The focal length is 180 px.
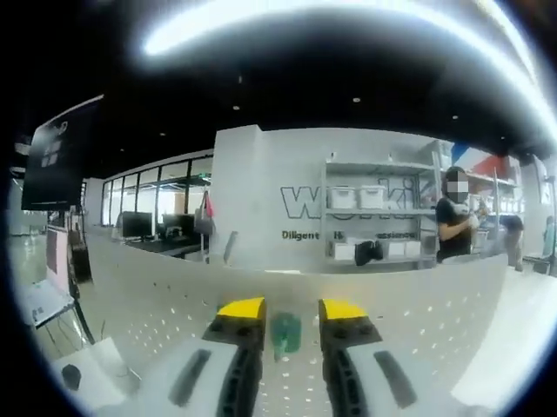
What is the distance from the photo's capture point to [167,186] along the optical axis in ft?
11.962

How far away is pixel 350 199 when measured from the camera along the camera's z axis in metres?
1.974

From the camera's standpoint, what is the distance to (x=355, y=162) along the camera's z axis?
1964 millimetres

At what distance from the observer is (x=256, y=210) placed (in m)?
2.573

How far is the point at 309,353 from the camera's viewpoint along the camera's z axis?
0.420 ft

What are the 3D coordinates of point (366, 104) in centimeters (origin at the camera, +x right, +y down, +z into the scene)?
(104.3, -148.9, 204.2)

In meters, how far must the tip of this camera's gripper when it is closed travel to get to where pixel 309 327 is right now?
0.038

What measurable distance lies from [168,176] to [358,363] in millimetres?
4752

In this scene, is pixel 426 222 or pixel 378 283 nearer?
pixel 378 283

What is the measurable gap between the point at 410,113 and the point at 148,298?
3.098 metres

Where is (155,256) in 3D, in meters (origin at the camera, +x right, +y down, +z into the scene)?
(-0.145, 0.047, 0.155)

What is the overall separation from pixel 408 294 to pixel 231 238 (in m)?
2.639

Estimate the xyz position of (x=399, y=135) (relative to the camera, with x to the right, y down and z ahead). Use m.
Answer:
(1.736, -1.241, 2.387)

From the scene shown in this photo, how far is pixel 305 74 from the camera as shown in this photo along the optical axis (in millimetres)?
1663

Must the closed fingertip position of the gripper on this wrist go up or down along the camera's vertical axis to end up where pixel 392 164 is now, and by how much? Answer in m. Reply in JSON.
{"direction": "up", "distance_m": 0.643}

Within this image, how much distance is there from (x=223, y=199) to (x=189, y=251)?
932 millimetres

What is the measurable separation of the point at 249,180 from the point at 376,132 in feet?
6.895

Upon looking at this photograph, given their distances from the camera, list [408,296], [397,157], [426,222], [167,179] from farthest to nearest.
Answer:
[167,179] > [397,157] > [426,222] > [408,296]

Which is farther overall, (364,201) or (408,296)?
(364,201)

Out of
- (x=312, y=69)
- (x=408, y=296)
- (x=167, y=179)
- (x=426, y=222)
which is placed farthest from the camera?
(x=167, y=179)

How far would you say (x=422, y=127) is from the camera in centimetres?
218.2

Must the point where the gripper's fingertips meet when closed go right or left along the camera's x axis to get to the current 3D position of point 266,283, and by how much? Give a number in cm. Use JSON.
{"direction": "left", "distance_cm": 3.0}

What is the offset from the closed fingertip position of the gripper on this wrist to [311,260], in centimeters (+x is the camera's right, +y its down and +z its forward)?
(28.7, 62.4, 246.3)

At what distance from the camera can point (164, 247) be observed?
6.180ft

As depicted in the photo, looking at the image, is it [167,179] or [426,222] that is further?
[167,179]

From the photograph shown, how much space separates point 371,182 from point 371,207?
791mm

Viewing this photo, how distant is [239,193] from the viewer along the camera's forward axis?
261.0 centimetres
